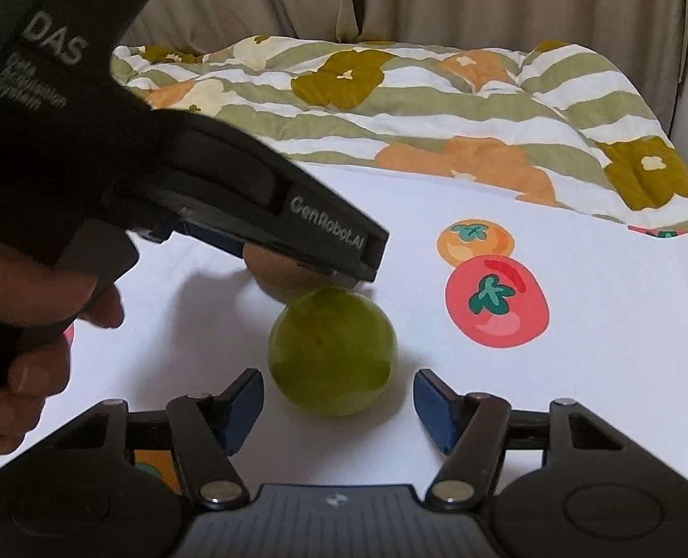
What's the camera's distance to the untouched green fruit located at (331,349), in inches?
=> That's 5.5 inches.
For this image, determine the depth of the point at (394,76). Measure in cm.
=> About 75.0 centimeters.
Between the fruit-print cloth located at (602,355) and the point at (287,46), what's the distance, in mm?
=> That's roughly 1213 millimeters.
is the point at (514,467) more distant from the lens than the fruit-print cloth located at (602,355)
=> No
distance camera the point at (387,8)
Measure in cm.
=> The camera is 101.3 centimeters from the point at (387,8).
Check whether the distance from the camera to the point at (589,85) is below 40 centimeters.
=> No
